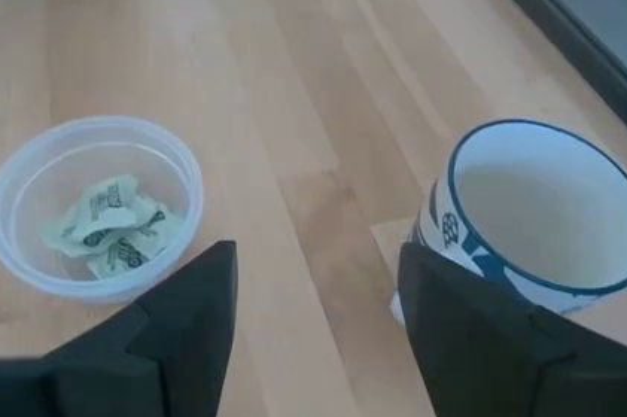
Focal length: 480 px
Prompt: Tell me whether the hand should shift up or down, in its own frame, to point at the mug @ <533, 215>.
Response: down

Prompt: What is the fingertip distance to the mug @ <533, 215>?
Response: 0.18 metres

